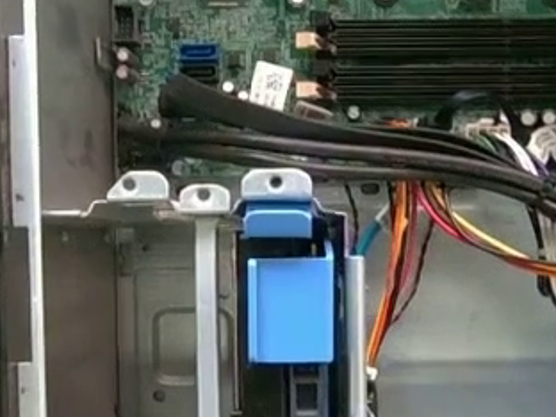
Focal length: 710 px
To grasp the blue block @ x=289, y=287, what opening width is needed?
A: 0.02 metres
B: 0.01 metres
A

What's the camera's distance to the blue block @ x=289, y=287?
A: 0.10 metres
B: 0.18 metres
B

